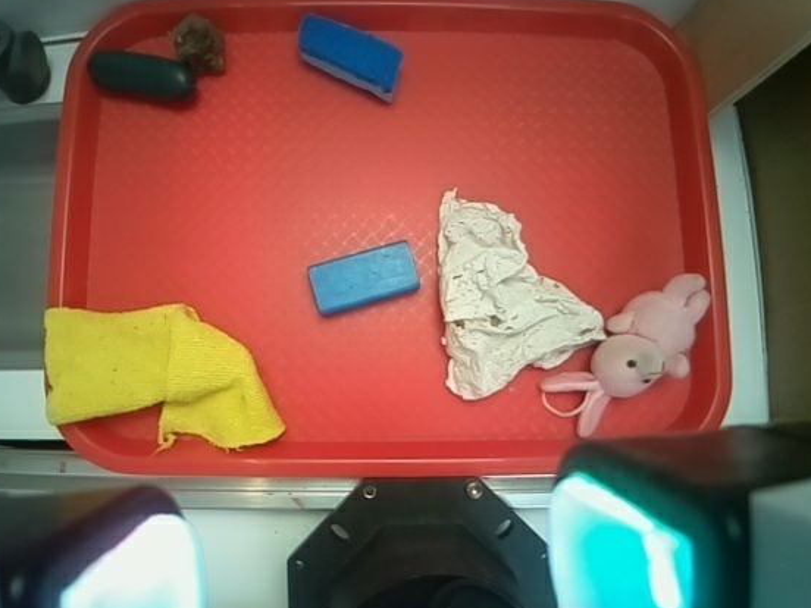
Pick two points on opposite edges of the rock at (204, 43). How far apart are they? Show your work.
True size ≈ 3.2 cm
Edge pixels: (186, 62), (219, 29)
Apparent size = √((219 - 186)² + (62 - 29)²) = 47 px
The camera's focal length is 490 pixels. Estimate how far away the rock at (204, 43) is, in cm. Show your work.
Depth = focal length · true size / apparent size = 490 · 3.2 / 47 = 33.4 cm
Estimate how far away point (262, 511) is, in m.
0.309
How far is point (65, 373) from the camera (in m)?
0.284
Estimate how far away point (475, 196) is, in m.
0.321
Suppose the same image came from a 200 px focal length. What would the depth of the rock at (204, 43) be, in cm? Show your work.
Depth = focal length · true size / apparent size = 200 · 3.2 / 47 = 13.6 cm
